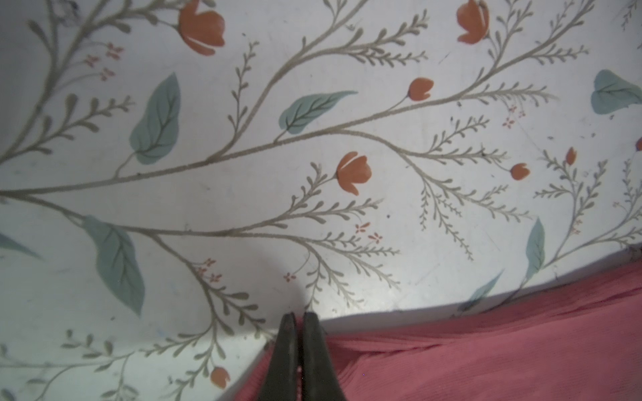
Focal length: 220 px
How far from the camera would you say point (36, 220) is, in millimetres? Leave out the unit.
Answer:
81
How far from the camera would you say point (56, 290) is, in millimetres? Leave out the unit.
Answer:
85
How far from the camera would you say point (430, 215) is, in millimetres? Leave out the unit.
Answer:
100
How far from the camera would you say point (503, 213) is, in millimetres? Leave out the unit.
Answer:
105
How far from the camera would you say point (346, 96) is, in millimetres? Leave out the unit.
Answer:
88
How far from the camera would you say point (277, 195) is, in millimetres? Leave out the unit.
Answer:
91
